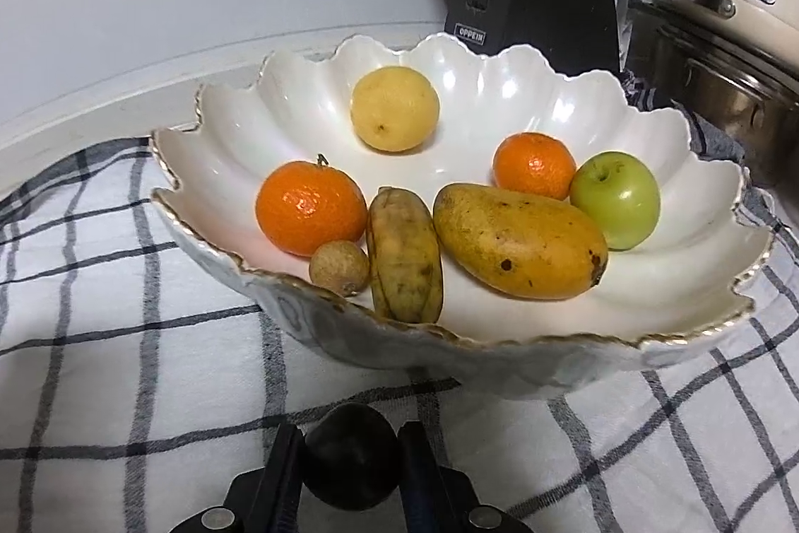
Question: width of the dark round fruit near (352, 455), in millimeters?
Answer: 28

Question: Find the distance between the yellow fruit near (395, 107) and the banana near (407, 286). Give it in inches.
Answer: 5.4

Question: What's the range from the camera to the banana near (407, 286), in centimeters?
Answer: 15.1

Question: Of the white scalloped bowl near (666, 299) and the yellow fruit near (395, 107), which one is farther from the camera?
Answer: yellow fruit

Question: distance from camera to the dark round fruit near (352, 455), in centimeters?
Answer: 10.8

